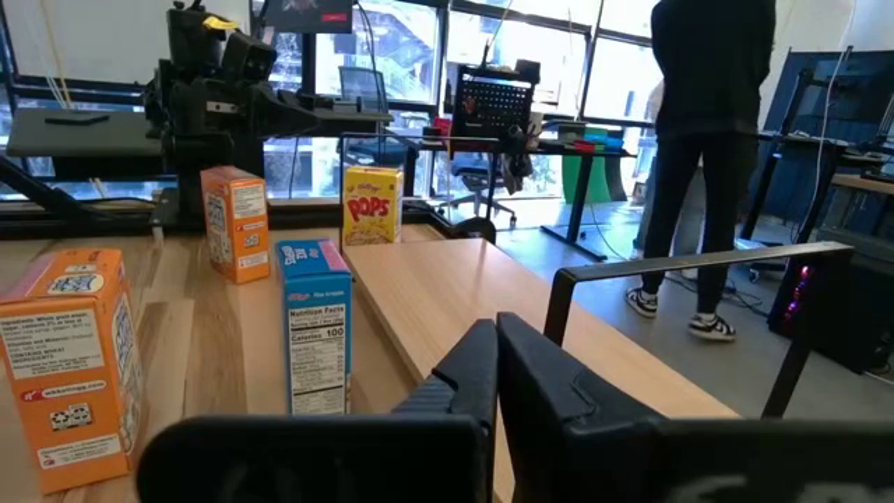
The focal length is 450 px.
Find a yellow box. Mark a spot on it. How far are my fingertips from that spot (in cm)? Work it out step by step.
Where the fingertips would meet: pixel (497, 330), depth: about 10.9 cm
Yellow box: pixel (373, 183), depth: about 56.2 cm
Ahead = object depth - fingertip depth = 56.2 - 10.9 = 45.3 cm
Right of the fingertips: about -10.9 cm
Down from the fingertips: about -10.4 cm
Total distance = sqrt(ahead^2 + right^2 + down^2) = sqrt(45.3^2 + (-10.9)^2 + (-10.4)^2) = 47.7 cm
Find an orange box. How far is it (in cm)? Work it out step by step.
Position in the image: (233, 193)
Opposite edges: (231, 167), (241, 282)
Span in the image = sqrt((241 - 231)^2 + (282 - 167)^2) = 115 px
Actual span: about 13.4 cm
Distance from the camera = focal length * actual span / span in the image = 450 * 13.4 / 115 = 52.4 cm
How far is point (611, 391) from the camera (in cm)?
6.6
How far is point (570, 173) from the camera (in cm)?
365.2
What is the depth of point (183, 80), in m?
0.55
